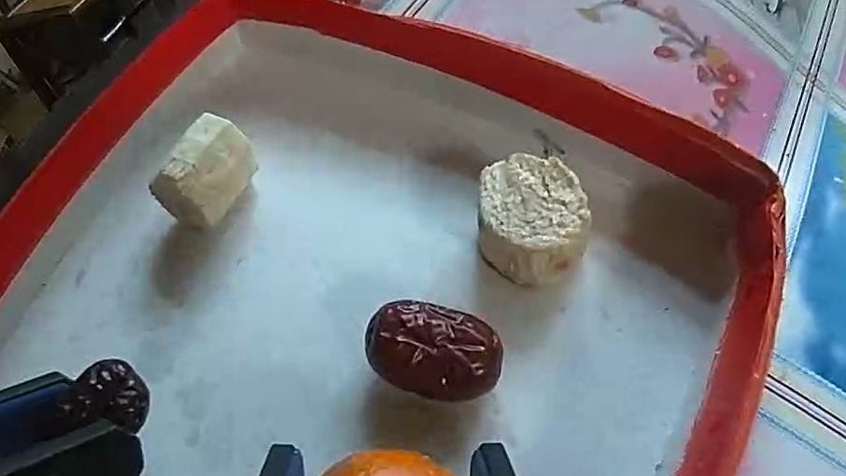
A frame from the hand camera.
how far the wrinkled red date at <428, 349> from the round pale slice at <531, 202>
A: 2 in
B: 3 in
A
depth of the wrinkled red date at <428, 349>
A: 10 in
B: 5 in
B
